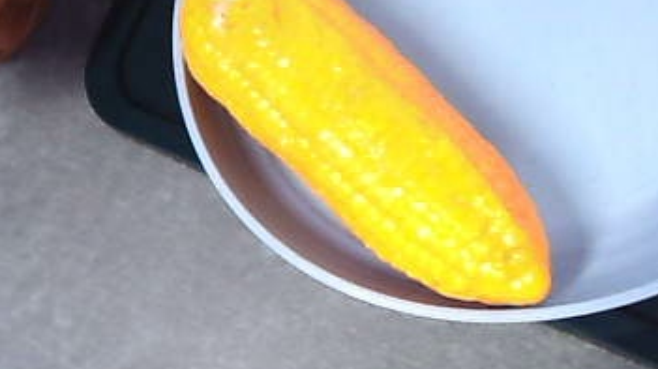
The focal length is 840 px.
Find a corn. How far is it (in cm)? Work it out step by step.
Position in the image: (306, 73)
Endpoints: (317, 193), (427, 80)
Apparent size = sqrt((427 - 317)**2 + (193 - 80)**2) = 158 px
Actual size ~ 4.3 cm
Depth = focal length * actual size / apparent size = 840 * 4.3 / 158 = 22.9 cm
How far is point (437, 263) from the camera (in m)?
0.221
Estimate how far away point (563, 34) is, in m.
0.251
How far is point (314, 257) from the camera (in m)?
0.240
